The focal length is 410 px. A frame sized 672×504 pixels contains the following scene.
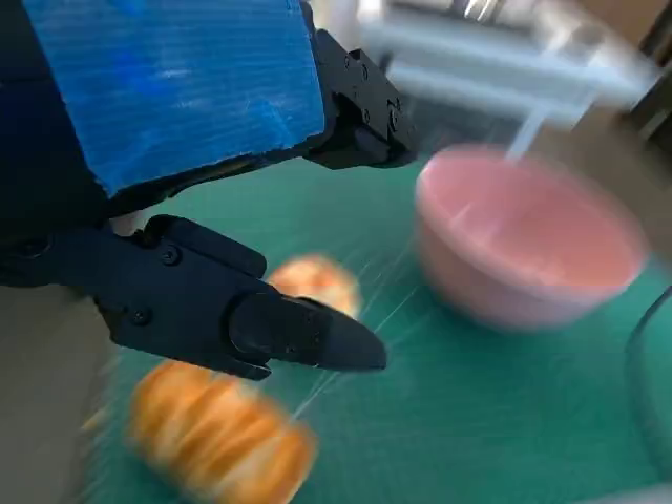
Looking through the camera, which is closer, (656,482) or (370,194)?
(656,482)

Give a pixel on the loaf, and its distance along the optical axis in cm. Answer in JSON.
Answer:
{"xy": [219, 441], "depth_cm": 21.4}

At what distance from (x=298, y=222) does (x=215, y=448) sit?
0.890ft

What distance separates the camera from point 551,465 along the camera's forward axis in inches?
11.61

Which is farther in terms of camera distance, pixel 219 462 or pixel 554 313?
pixel 554 313

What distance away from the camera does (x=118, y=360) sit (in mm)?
287

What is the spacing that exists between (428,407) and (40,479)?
25.0cm

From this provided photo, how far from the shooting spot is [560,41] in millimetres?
910

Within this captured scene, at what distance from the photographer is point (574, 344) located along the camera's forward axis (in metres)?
0.391

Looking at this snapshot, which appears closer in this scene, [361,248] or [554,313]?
[554,313]

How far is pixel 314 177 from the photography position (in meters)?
0.518

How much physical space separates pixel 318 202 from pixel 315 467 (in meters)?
0.296

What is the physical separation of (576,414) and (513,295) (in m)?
0.130

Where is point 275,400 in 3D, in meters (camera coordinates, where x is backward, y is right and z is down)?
(-0.290, -0.042, 0.103)

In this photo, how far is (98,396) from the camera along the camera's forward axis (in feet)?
0.872

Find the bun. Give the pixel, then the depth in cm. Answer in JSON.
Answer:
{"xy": [315, 286], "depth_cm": 32.6}

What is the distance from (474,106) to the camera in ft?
3.049

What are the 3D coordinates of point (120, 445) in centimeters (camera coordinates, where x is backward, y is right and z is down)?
(-24.7, -13.0, 11.6)

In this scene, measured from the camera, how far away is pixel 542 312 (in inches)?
11.88
